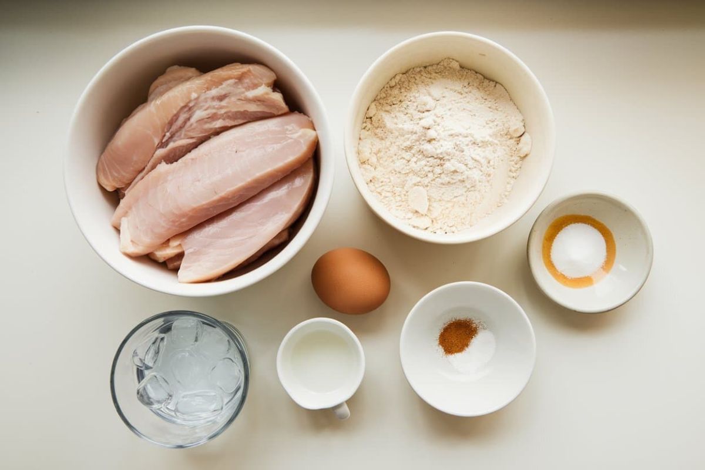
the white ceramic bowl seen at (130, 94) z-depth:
51.3 centimeters
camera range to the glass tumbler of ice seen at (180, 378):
56.0 centimeters
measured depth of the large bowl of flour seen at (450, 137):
51.5 centimeters
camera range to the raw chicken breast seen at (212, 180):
49.0 centimeters
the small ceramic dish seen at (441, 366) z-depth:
57.1 centimeters
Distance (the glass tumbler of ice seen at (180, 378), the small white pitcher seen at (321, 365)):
10.3 centimeters
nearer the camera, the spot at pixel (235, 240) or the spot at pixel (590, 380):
the spot at pixel (235, 240)
